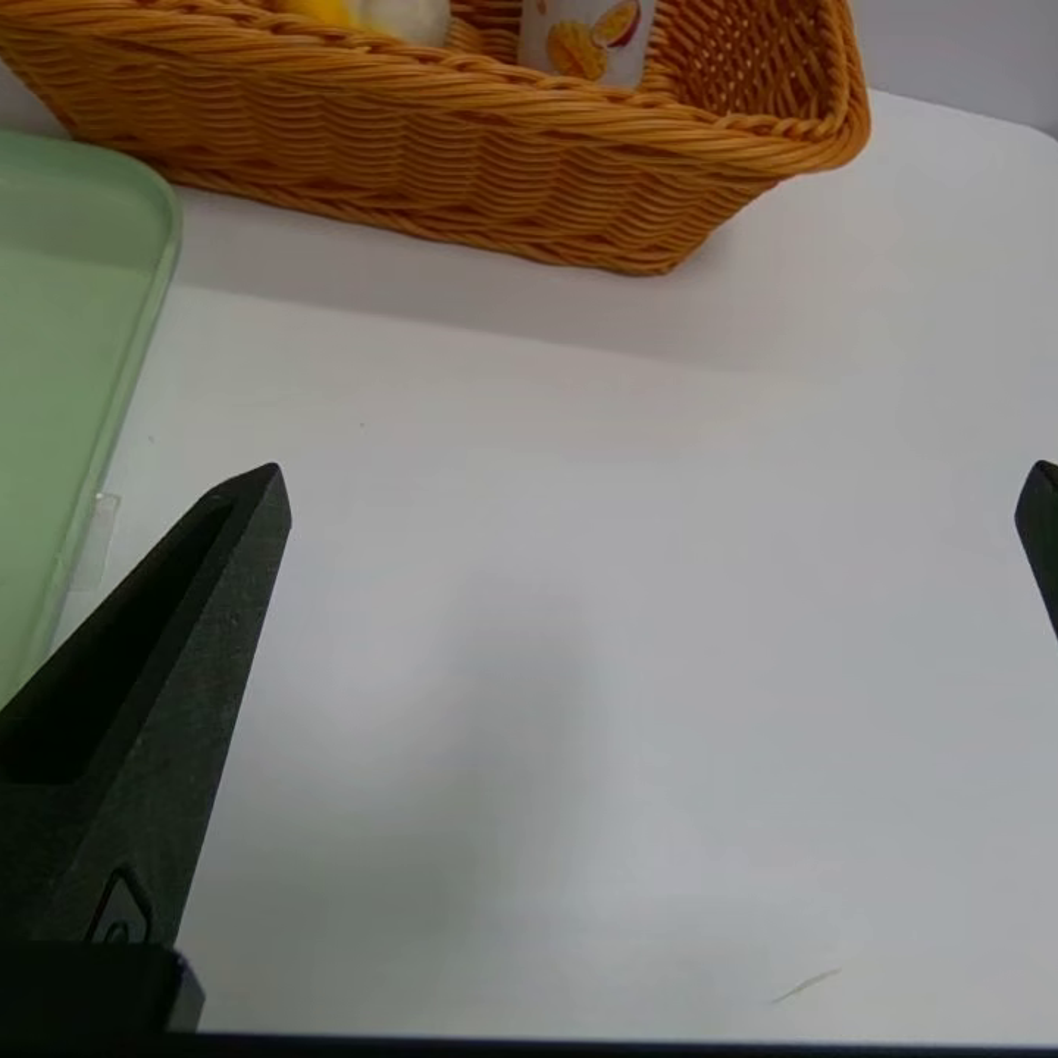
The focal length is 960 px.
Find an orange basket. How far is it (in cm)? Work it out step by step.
Position in the image: (445, 144)
Edges: (77, 137), (867, 137)
Span in the image = 867 - 77 = 790 px
True span: about 25.7 cm
Depth = focal length * true span / span in the image = 960 * 25.7 / 790 = 31.2 cm
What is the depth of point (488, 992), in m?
0.22
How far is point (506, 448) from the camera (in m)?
0.31
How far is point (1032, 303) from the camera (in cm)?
41.7
